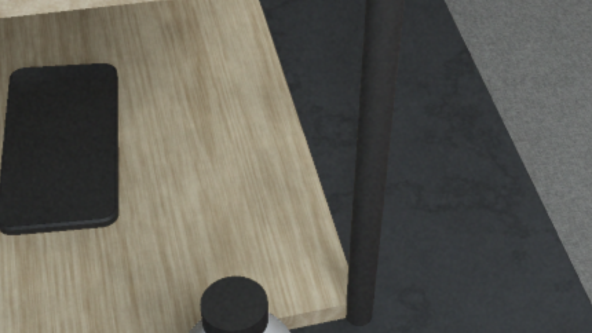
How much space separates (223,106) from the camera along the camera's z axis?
0.704 metres

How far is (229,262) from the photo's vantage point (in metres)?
0.609

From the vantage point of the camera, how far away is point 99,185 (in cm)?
64.1

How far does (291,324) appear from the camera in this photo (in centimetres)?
58.8

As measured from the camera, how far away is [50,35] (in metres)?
0.755

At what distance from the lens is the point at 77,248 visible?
2.024 ft

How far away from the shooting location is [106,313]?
0.584 m

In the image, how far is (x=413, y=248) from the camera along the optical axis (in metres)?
0.634

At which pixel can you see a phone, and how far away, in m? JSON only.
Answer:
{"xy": [59, 150], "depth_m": 0.662}
